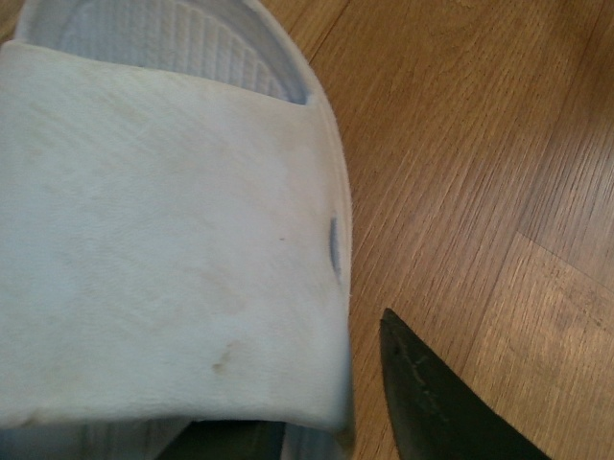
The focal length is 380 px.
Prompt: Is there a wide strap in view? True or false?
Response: True.

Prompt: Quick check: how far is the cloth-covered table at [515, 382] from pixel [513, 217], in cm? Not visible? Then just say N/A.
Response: N/A

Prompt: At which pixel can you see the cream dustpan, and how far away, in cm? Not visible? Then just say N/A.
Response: N/A

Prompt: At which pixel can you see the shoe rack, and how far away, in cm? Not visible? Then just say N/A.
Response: N/A

